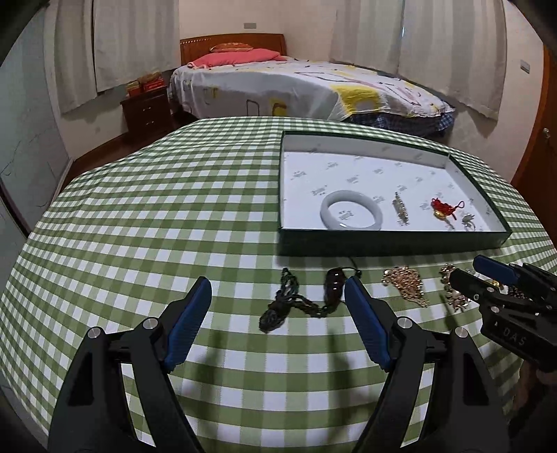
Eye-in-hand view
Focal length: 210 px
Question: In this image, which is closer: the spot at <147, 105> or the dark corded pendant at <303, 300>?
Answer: The dark corded pendant at <303, 300>

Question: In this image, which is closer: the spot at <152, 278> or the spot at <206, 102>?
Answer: The spot at <152, 278>

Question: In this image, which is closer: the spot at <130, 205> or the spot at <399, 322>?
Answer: The spot at <399, 322>

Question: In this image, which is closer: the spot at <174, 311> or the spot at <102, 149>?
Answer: The spot at <174, 311>

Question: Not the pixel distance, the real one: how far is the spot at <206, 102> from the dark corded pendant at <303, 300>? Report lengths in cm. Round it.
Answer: About 139 cm

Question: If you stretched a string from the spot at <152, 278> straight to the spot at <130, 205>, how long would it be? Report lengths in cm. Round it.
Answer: About 14 cm

